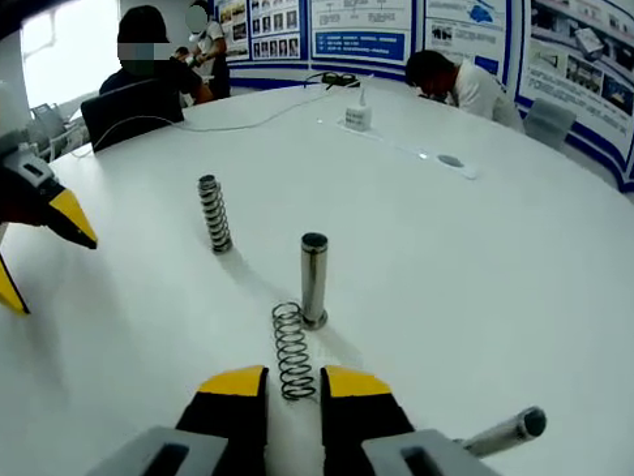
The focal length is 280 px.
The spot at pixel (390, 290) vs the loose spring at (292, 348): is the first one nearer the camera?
nope

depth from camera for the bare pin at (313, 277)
121 mm

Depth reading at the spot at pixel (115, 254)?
184 mm

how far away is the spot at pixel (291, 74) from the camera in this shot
2786 mm

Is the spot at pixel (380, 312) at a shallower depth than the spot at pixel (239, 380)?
nope

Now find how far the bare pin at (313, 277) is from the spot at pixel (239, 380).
55 mm

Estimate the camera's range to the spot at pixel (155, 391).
105 mm

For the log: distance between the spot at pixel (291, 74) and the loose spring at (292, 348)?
3302 mm

